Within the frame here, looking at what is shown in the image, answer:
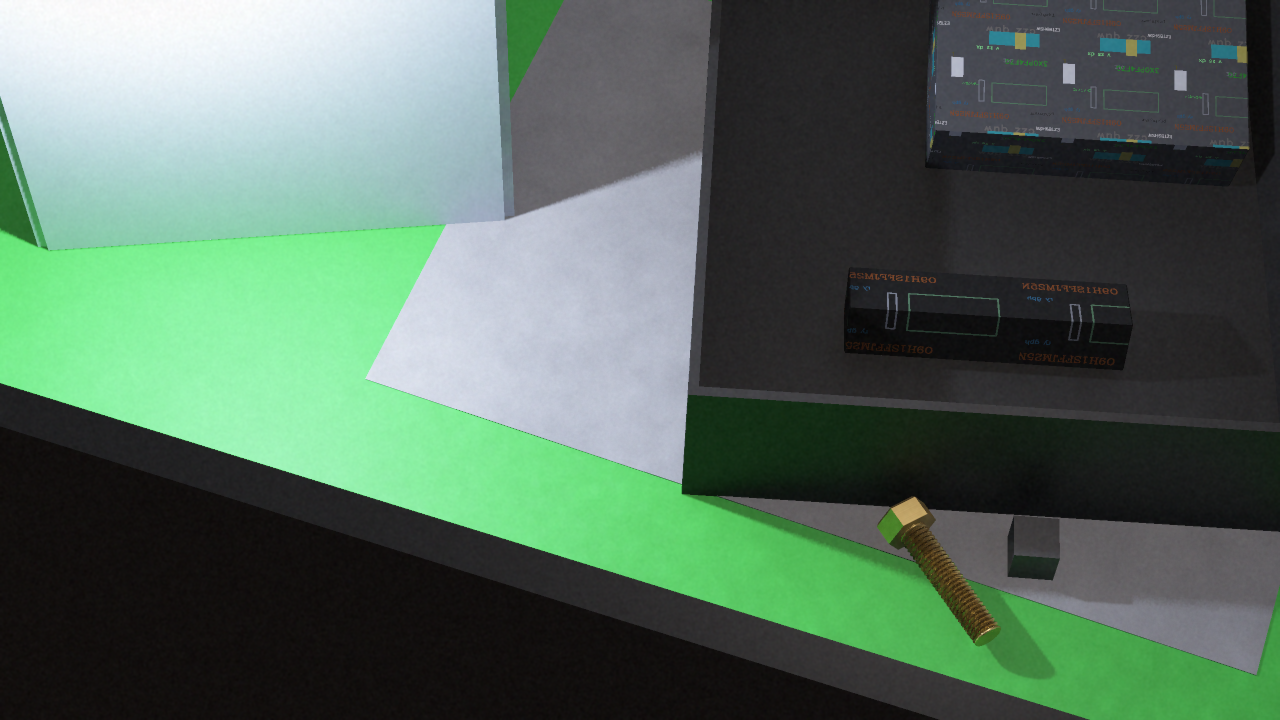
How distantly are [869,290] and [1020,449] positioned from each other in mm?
169

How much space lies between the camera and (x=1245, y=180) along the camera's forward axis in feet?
5.67

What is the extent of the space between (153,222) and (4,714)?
0.43 metres

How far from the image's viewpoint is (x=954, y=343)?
161.7cm

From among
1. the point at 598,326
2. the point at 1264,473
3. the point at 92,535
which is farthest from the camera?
the point at 598,326

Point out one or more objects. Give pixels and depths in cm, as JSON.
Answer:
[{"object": "bolt", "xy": [937, 567], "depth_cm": 152.8}, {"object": "box", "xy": [987, 318], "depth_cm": 160.1}]

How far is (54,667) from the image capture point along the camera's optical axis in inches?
49.57

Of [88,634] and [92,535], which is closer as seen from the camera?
[92,535]

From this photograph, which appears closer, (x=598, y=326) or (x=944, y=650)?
(x=944, y=650)

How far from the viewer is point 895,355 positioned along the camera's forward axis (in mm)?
1626

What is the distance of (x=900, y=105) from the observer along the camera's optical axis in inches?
69.32

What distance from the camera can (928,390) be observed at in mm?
1626

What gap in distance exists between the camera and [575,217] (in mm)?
1702

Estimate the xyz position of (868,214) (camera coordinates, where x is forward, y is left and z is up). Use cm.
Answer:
(170.6, -16.0, 10.2)

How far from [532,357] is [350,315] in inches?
5.07

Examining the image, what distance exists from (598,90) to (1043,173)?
325mm

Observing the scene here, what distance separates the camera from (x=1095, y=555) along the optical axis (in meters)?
1.56

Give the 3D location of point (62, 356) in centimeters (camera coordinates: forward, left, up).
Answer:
(163.1, 38.7, 0.2)
